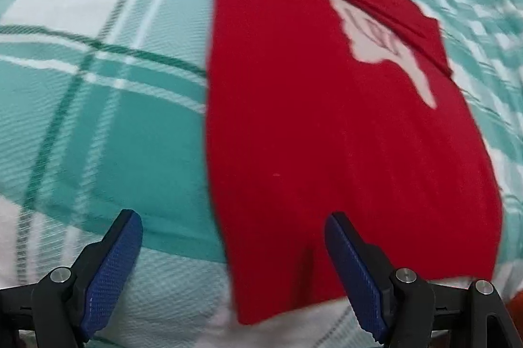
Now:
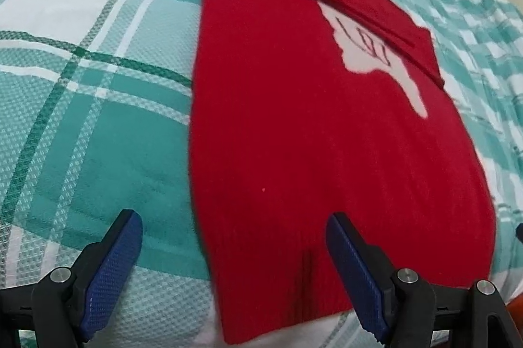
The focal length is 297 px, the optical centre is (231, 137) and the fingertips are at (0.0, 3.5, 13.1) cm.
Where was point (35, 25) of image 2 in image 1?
[52, 19]
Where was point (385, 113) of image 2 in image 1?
[393, 103]
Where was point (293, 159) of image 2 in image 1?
[305, 147]
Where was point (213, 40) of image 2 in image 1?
[226, 32]
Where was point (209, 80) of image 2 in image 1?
[224, 71]
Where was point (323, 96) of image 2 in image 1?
[333, 85]
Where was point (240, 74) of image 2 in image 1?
[254, 65]
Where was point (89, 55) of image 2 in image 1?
[106, 48]
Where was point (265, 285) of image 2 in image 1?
[278, 267]
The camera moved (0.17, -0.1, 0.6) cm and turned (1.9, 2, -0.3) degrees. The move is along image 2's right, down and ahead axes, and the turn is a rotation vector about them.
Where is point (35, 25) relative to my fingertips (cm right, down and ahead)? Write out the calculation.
Match in image 1: (52, 19)
Lens distortion: too large to triangulate
Depth ≈ 13.9 cm
Right of the camera ≈ -11.7 cm
Down from the camera ≈ -6.7 cm
From the fingertips = (right, down, depth) − fingertips = (-11.7, -6.7, 13.9) − (0.0, 3.5, 13.1) = (-11.7, -10.2, 0.8) cm
Between the fingers? no
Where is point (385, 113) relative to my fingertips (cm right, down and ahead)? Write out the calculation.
Match in image 1: (393, 103)
Lens distortion: too large to triangulate
Depth ≈ 20.3 cm
Right of the camera ≈ 11.6 cm
Down from the camera ≈ -1.8 cm
From the fingertips = (right, down, depth) − fingertips = (11.6, -1.8, 20.3) − (0.0, 3.5, 13.1) = (11.6, -5.3, 7.2) cm
Between the fingers? no
